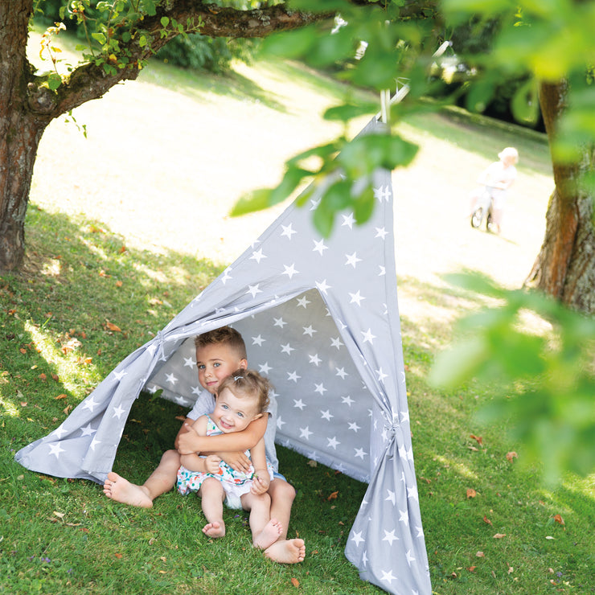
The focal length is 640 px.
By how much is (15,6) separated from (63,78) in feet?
1.77

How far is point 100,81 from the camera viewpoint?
15.2ft

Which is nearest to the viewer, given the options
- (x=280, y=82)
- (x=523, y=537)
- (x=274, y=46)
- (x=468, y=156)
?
(x=274, y=46)

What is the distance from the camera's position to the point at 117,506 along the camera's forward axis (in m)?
3.28

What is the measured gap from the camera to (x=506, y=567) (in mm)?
3895

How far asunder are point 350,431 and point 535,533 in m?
1.44

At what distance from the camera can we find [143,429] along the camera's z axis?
13.7ft

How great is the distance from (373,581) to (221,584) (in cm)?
83

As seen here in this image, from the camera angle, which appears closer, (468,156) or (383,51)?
(383,51)

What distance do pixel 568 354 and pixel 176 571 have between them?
2.58 m

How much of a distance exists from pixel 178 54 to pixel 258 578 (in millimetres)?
19148

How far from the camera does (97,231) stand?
7199 mm

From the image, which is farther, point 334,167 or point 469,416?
point 469,416

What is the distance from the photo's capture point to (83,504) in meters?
3.20

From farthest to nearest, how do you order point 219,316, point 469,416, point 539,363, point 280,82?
1. point 280,82
2. point 469,416
3. point 219,316
4. point 539,363

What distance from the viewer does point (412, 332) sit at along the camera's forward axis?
24.0 ft

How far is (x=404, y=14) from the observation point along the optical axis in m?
3.94

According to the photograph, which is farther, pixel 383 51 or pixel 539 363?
pixel 383 51

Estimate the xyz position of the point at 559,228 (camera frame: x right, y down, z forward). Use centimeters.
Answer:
(329, -86, 802)

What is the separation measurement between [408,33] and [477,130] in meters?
26.5

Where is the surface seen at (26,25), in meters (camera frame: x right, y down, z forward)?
(-1.93, -1.93, 4.52)

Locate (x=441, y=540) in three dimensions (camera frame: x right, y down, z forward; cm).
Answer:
(90, 152, 399)

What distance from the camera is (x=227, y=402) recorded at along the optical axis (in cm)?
363
